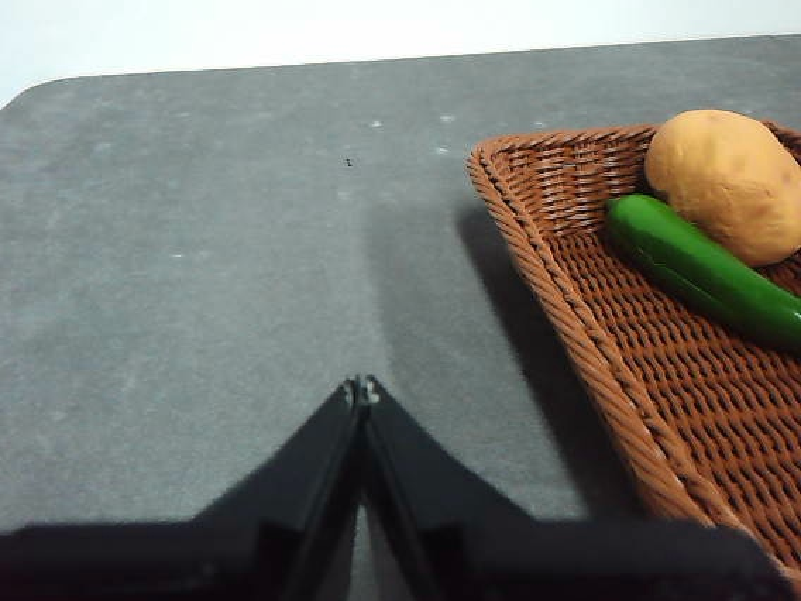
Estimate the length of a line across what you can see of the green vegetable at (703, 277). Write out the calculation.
Real size: about 2.9 cm
Edge pixels: (688, 301), (724, 249)
Size in pixels = sqrt((724 - 688)^2 + (301 - 249)^2) = 63 px
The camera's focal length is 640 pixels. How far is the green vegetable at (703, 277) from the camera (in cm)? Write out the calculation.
Depth = focal length * real size / size in pixels = 640 * 2.9 / 63 = 29.5 cm
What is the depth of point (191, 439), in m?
0.274
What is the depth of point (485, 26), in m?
0.741
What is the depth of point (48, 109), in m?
0.648
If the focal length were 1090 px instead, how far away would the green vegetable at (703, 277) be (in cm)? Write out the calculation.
Depth = focal length * real size / size in pixels = 1090 * 2.9 / 63 = 50.2 cm
